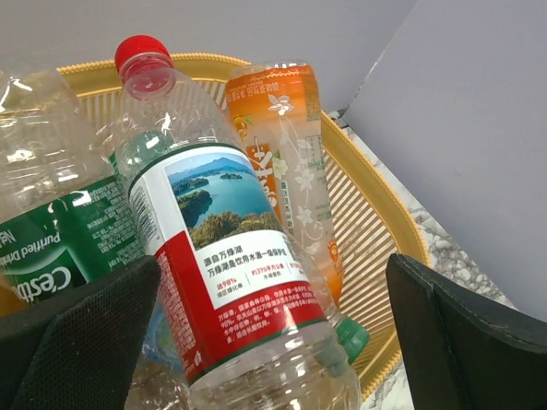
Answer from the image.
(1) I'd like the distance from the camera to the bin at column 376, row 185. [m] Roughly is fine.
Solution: 0.29 metres
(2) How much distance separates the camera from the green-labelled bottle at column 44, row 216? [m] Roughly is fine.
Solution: 0.17 metres
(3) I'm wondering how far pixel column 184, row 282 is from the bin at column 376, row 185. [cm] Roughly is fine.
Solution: 18 centimetres
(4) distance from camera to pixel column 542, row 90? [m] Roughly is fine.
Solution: 0.60 metres
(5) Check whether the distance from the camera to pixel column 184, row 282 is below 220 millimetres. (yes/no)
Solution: yes
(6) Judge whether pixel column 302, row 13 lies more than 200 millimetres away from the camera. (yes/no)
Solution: yes
